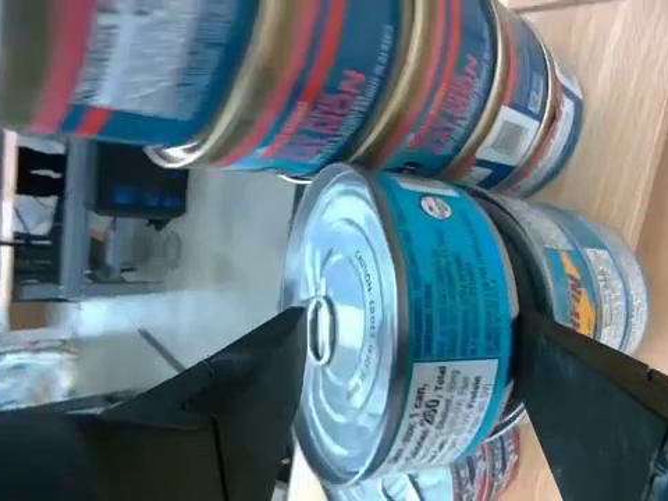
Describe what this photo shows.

A dark gripper reaches around a tin with a teal label, with more tins stacked behind it and others next to it on a wooden surface. A row of tins with dark blue and red labels runs across the top of the view. In the blurry background there is a pale floor and some dark furniture or equipment.

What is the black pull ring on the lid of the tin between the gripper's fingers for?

The pull ring on that lid is silver, not black, and it looks like it's for opening the tin.

Which would the camera see as farther away: the point at (112,338) or the teal-labelled tin near (407,334)?

the point at (112,338)

Where along the depth axis is the point at (251,356), counting from the camera? [mm] No need to be exact.

79 mm

Depth of the point at (621,75) from the viewer? [mm] No need to be exact.

184 mm

What's nearer the camera in this picture, the point at (220,383) or the point at (113,120)?

the point at (220,383)

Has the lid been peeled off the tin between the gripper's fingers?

No, its lid is still on.

